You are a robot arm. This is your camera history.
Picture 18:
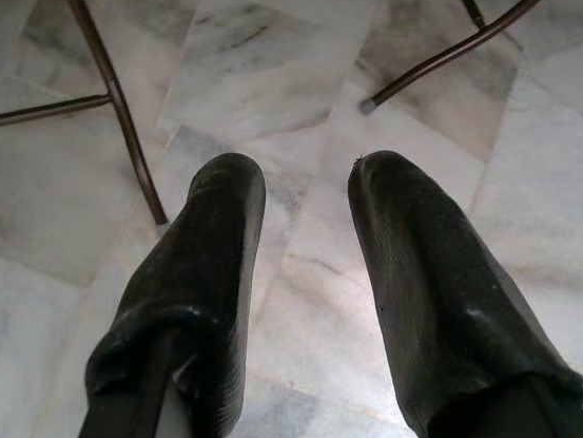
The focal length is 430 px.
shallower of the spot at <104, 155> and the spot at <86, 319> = The spot at <86, 319>.
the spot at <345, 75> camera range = 854 millimeters.
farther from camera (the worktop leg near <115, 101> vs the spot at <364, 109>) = The spot at <364, 109>.
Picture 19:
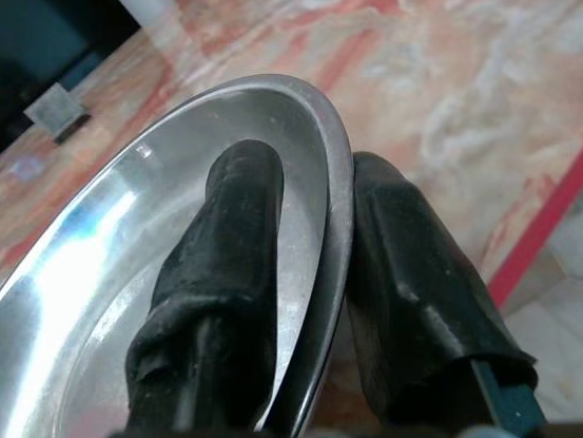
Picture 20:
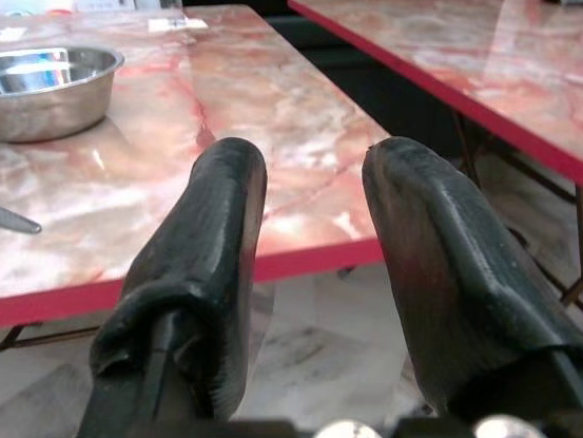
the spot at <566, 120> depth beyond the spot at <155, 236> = 307 millimeters.
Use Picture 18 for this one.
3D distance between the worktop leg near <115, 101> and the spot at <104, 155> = 151 millimeters.
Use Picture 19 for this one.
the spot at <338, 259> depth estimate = 72 millimeters.
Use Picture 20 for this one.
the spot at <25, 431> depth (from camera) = 897 millimeters.
